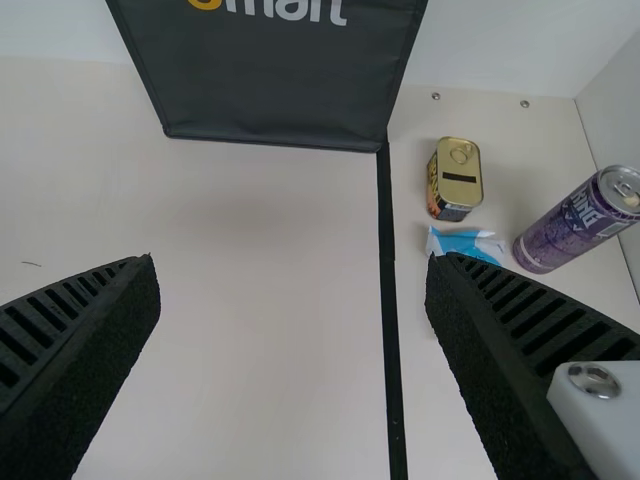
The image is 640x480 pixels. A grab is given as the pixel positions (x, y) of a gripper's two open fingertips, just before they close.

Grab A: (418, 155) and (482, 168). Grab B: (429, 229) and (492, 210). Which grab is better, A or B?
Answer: A

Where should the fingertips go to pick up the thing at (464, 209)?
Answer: [[418, 204], [485, 198]]

